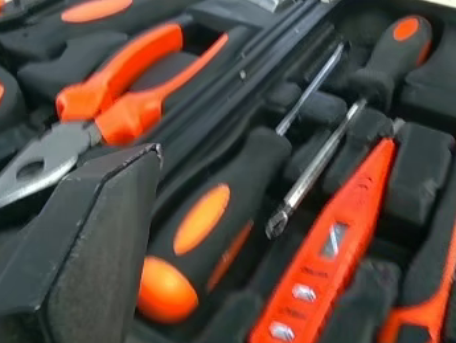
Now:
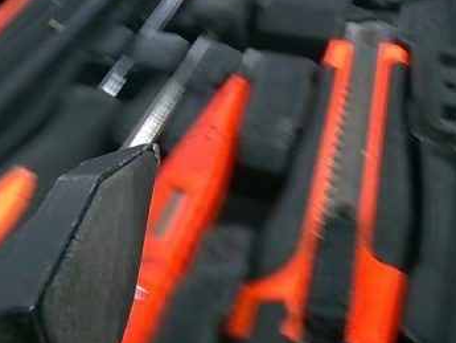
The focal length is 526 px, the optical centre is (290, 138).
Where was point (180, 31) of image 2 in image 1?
[340, 94]
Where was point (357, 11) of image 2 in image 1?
out of view
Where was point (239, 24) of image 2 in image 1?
[388, 95]
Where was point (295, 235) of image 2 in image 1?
[435, 277]
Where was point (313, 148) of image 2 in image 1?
[451, 210]
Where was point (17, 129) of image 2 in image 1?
[214, 154]
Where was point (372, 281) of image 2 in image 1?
out of view
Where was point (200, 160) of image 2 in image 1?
[358, 203]
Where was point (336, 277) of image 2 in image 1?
out of view
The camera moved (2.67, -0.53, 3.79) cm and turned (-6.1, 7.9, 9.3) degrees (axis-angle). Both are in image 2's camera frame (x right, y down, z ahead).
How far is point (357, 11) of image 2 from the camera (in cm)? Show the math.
Same point in image 1: out of view, so can't triangulate
Estimated depth ≈ 22.4 cm
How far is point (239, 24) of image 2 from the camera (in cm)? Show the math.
Same point in image 1: (388, 95)
Lens distortion: small
Without the rotation = (388, 95) rotated by (6.1, -7.9, -9.3) degrees = (303, 30)
Disparity in x = 303 - 239 = 64 px
Pixels from centre = 303 - 290 = 13 px
Depth = (focal length · move right - pixels from centre · move ahead) / disparity = (526 · 2.67 - 13 · 3.79) / 64 = (1404.42 - 49.27) / 64 = 1355.15 / 64 = 21.2 cm
